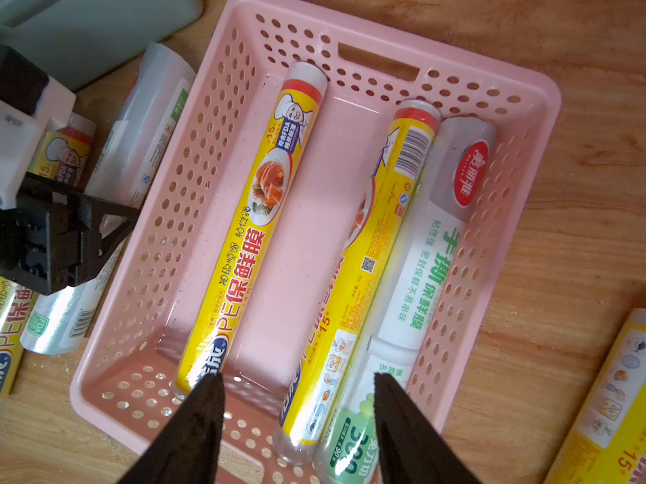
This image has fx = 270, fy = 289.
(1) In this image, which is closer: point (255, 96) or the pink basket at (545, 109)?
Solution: pink basket at (545, 109)
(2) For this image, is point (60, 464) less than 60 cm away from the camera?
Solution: yes
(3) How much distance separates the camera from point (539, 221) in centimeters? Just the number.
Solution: 26.9
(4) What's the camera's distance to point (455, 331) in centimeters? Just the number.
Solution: 19.3
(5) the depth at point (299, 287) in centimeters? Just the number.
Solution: 27.3
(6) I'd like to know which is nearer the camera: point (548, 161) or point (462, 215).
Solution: point (462, 215)
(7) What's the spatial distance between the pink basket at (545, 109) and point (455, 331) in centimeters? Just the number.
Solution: 15.3
